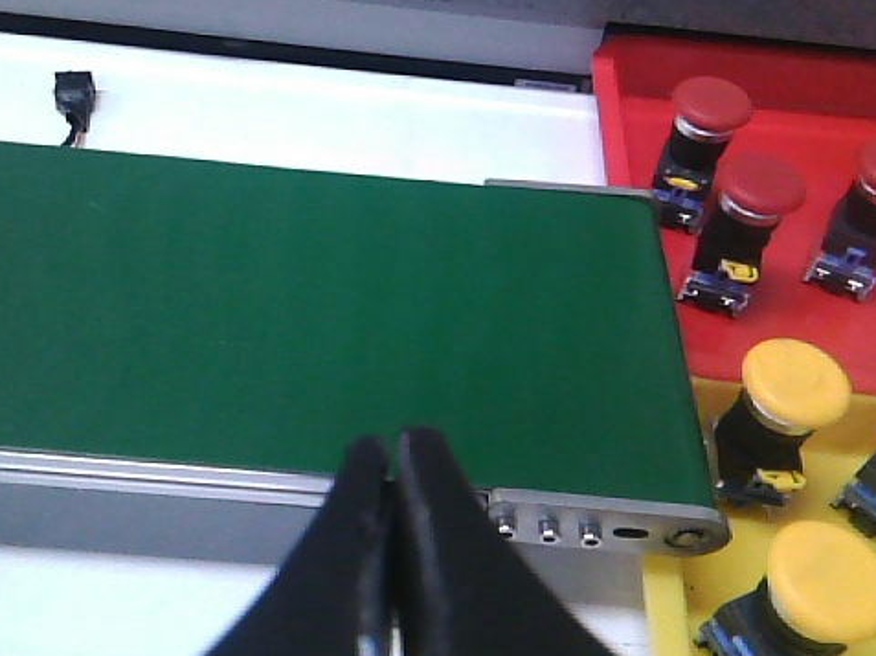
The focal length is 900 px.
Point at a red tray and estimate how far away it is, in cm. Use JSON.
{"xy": [821, 101], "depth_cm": 55.2}
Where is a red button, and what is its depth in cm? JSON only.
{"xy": [715, 103], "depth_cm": 43.6}
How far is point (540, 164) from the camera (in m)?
0.517
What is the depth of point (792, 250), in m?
0.476
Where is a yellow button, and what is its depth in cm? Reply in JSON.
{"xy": [829, 581], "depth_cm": 27.5}
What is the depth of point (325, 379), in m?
0.326
